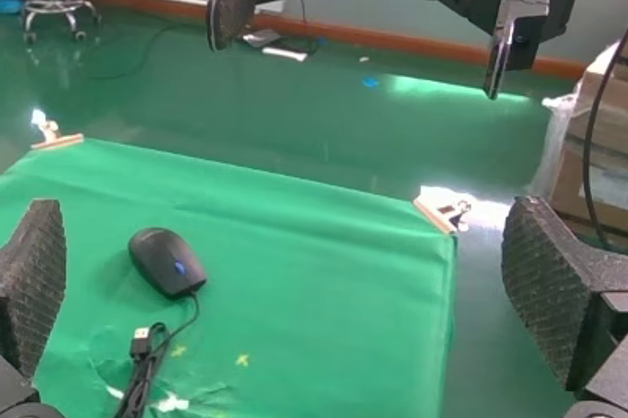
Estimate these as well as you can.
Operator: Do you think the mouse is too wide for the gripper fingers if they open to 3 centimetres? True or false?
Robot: true
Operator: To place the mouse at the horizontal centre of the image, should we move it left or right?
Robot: right
